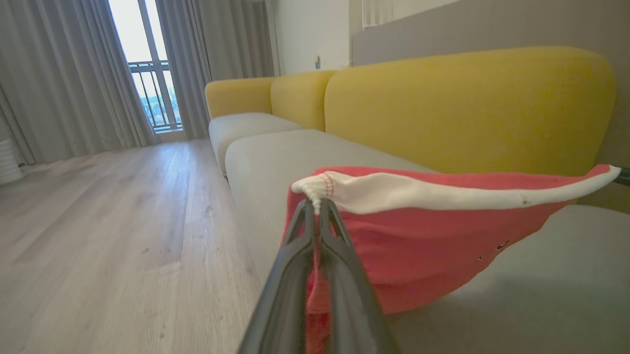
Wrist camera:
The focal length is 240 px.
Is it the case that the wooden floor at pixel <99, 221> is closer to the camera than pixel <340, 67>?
yes
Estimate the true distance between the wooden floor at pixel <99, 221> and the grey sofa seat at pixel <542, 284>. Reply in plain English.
Roughly 5.7 ft in a straight line.
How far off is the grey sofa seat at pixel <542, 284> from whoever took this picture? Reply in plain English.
I'd say 0.9 ft.
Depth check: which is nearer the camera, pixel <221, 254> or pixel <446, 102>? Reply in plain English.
Pixel <446, 102>, it seems.
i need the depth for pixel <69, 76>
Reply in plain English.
7.9 ft from the camera.
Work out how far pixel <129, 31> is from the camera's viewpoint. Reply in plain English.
It's roughly 8.5 ft from the lens.
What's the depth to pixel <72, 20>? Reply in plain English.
7.5 ft.
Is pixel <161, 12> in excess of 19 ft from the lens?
no
